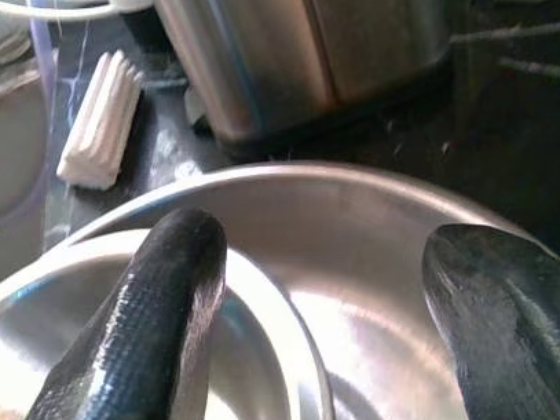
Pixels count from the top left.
How far back from the lens is point x=300, y=14? Measure in cm. Write numbers in words. -> twenty centimetres
How far back from the lens is point x=185, y=269? Measure in cm. Write numbers in words. -> seven centimetres
How far back from the lens is the nested bowls at pixel x=387, y=302? Measure in cm. Write numbers in words. -> sixteen centimetres
How far back from the lens is point x=533, y=110? Measure in cm. Write numbers in words. -> twenty-one centimetres
How far back from the lens is point x=57, y=119? Measure in cm. Write numbers in words. -> thirty-two centimetres
How far back from the lens is point x=504, y=203? Measure in cm. Write numbers in words. -> eighteen centimetres
Guess how far point x=417, y=39 is from the lens. Measure in cm. Write numbers in words. -> twenty-two centimetres
